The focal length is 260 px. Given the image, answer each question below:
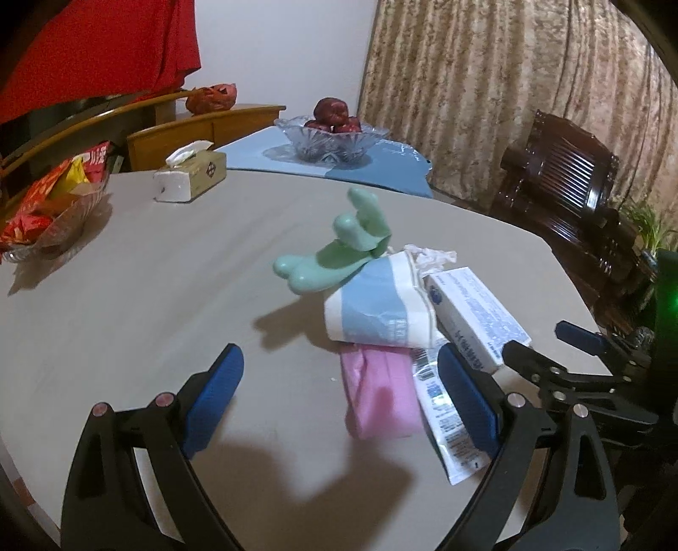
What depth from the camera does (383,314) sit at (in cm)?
17.0

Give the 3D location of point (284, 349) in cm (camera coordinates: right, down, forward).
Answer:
(-4.3, 5.4, 19.0)

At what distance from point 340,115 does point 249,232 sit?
1.237ft

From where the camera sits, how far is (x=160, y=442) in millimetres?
47

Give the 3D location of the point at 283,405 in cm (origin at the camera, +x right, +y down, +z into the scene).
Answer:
(-3.9, 8.5, 15.6)

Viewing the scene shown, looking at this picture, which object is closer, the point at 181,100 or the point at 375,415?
the point at 375,415

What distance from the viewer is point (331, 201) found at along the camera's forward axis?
0.392m

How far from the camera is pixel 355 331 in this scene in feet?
0.563

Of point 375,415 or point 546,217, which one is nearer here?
point 375,415

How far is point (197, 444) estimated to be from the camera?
0.061 m

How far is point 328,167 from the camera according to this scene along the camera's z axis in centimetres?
52.1

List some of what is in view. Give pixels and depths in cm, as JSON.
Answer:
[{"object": "grey table", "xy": [127, 297], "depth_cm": 20.0}, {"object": "pink wrapper", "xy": [379, 394], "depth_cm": 15.0}]

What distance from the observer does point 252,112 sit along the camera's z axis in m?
1.042

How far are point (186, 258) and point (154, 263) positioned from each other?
41mm

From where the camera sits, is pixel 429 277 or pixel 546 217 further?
pixel 546 217

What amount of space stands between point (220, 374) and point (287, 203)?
323 mm

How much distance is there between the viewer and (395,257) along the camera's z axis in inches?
8.21

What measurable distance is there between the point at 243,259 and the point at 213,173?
0.776 ft
